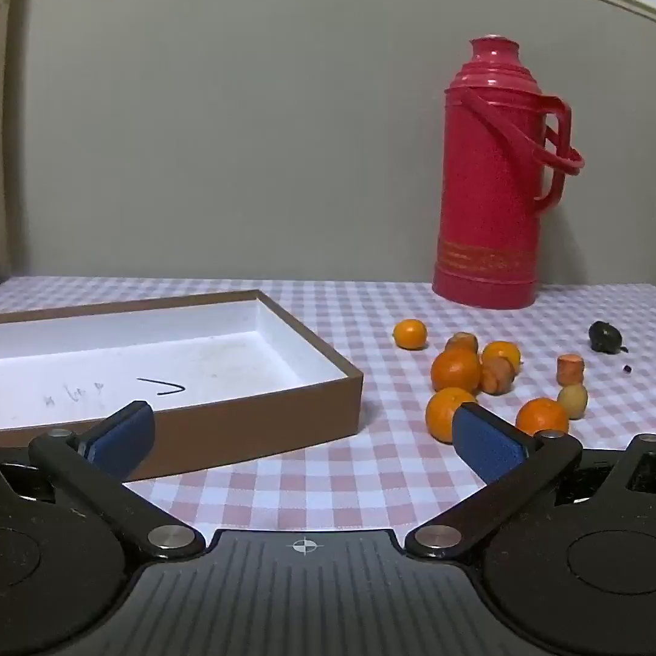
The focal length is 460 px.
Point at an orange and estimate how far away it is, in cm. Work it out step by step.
Pixel: (442, 407)
Endpoints: (431, 435), (461, 388)
Apparent span = sqrt((461 - 431)**2 + (435 - 388)**2) = 56 px
True span ~ 3.7 cm
Depth = focal length * true span / apparent span = 460 * 3.7 / 56 = 30.4 cm
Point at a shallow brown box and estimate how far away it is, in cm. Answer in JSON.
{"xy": [259, 371], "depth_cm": 39.1}
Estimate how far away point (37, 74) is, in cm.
61.9
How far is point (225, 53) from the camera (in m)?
0.62
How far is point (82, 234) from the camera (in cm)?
69.9
